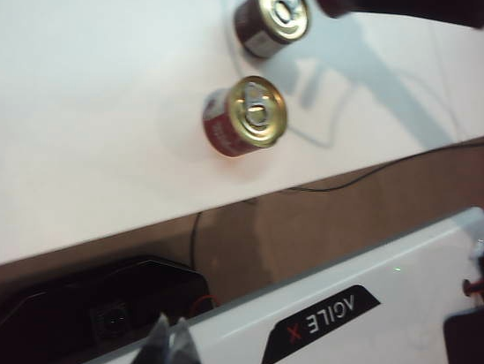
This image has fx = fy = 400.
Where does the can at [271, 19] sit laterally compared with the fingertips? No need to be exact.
Right: 5 centimeters
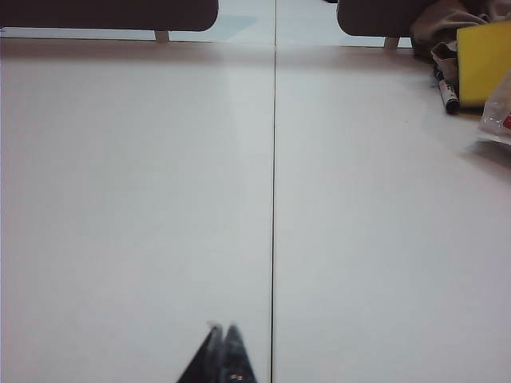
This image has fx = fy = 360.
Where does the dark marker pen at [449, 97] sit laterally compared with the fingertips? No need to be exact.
Right: 23 centimeters
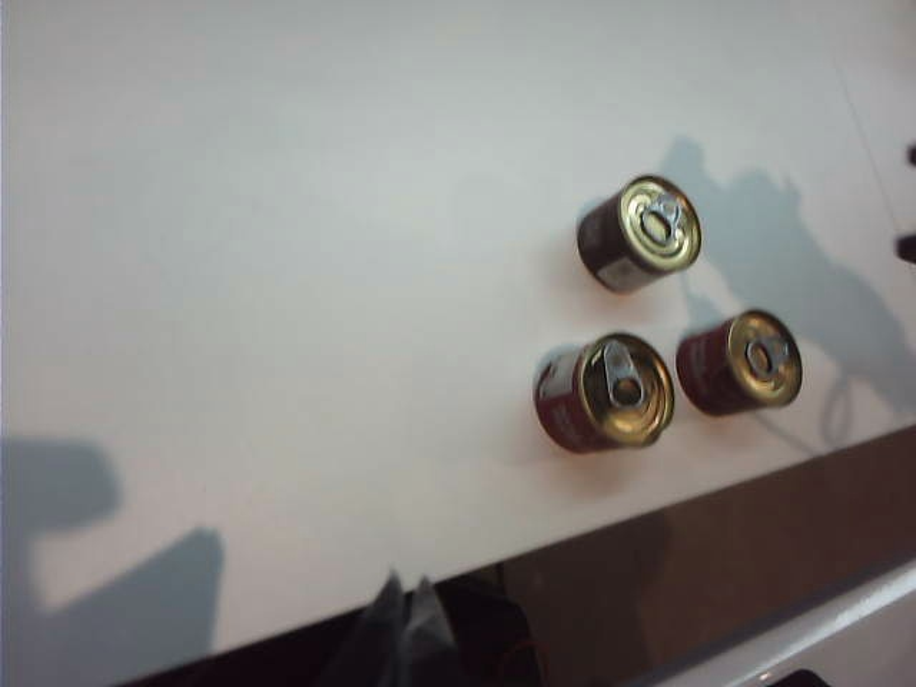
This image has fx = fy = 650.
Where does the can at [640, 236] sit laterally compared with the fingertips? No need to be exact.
Right: 9 centimeters
